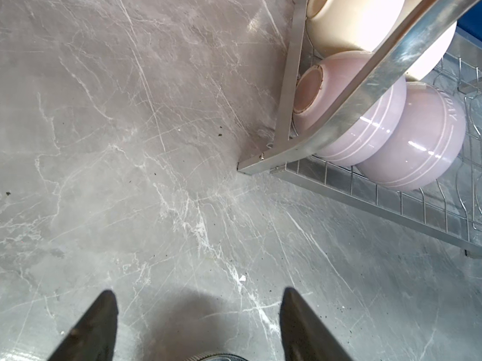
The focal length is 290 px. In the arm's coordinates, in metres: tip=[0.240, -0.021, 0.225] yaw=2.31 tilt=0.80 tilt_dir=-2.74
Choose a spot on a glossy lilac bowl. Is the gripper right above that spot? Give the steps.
Glossy lilac bowl: pixel (414, 157)
Where the gripper would land: (132, 254)
Error right in the image ≈ 0.242 m
Error up in the image ≈ 0.083 m
Image right, in the arm's axes = (cos(yaw), sin(yaw)) = (cos(2.31), sin(2.31)) = (-0.674, 0.739)
Image up, in the arm's axes = (-sin(yaw), cos(yaw)) = (-0.739, -0.674)
Move = error right × image right + error up × image up = 0.242 × (-0.674, 0.739) + 0.083 × (-0.739, -0.674) = (-0.224, 0.123) m
Goal = tip + move = (0.240, -0.021) + (-0.224, 0.123) = (0.016, 0.102) m
Distance to move = √((-0.224)² + 0.123²) = 0.256 m
Lined up (within 0.02 m)? 0.256 ≥ 0.02, so no
